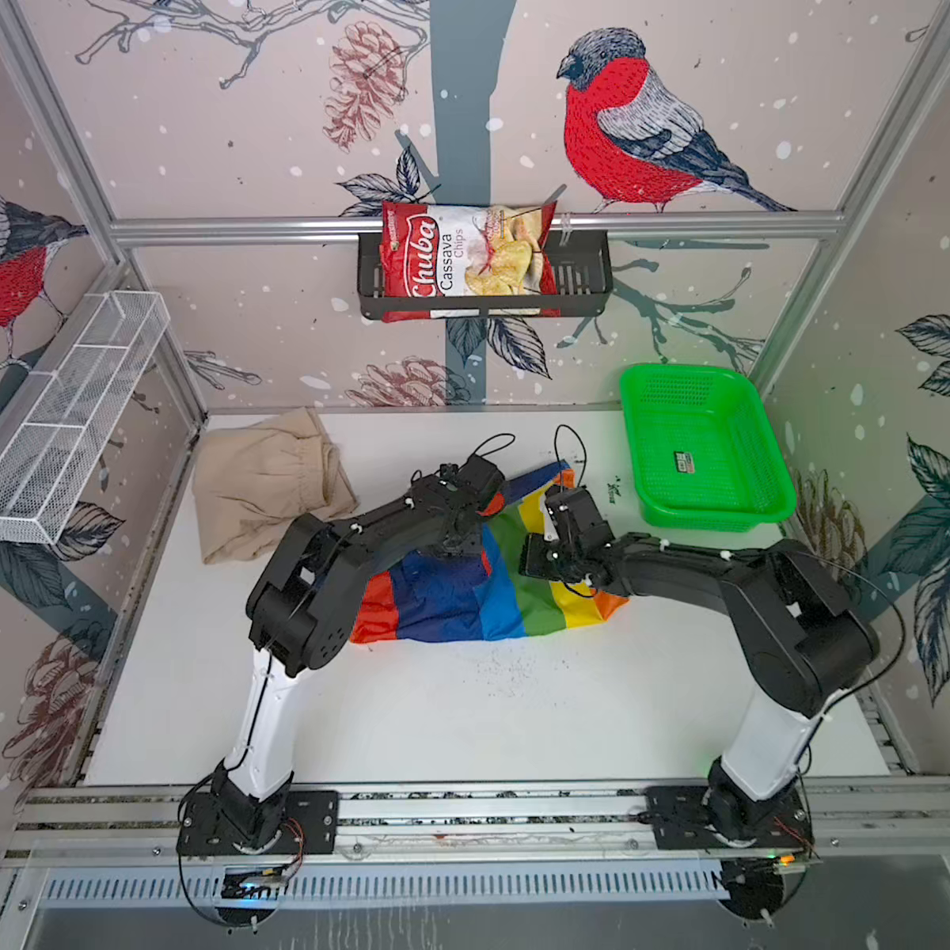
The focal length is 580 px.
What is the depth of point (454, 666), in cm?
88.4
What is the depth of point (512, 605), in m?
0.910
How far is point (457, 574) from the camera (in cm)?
96.3
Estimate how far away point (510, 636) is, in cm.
89.7
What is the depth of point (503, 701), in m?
0.851
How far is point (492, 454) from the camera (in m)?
0.942
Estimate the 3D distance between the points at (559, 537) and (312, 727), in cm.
45.0
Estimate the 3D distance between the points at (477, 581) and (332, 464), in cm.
37.5
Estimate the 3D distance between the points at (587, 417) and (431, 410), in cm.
35.8
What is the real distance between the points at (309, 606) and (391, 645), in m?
0.380
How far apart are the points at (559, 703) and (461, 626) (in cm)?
18.0
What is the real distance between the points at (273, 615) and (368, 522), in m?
0.135
